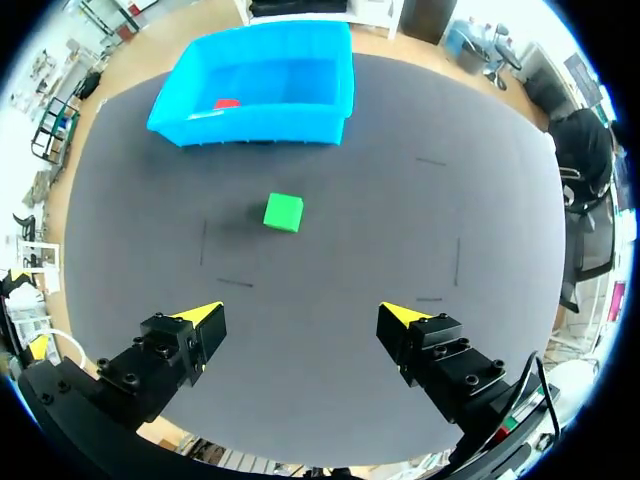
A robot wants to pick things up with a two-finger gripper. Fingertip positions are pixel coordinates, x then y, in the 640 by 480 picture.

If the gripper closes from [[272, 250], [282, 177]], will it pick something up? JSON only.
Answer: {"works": true}

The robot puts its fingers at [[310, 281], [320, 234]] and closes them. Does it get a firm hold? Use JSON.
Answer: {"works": false, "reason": "misses"}

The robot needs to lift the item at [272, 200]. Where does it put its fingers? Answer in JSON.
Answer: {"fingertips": [[262, 209], [311, 220]]}

